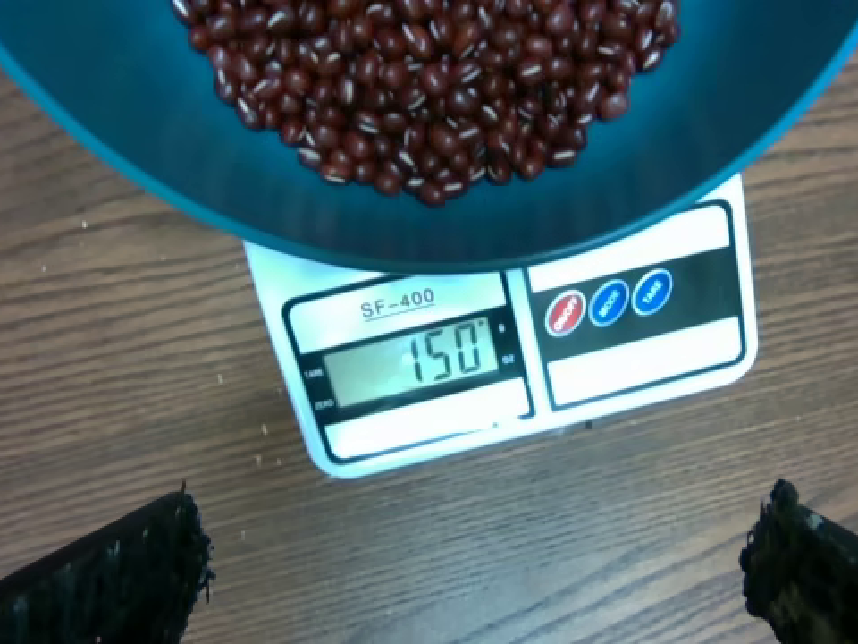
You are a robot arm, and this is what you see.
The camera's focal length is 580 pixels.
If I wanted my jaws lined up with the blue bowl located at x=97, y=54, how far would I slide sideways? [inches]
2.9 in to the left or so.
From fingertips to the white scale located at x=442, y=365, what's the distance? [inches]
About 3.6 in from the white scale located at x=442, y=365.
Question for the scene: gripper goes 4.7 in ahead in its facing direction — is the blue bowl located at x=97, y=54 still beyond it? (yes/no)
No
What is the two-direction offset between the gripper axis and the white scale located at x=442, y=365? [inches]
The in-plane displacement from the gripper axis to the white scale located at x=442, y=365 amounts to 0.6 in to the left and 0.8 in down.
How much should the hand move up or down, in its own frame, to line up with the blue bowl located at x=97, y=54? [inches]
Estimate: 2.8 in up.
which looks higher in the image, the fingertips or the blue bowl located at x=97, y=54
The blue bowl located at x=97, y=54 is higher in the image.
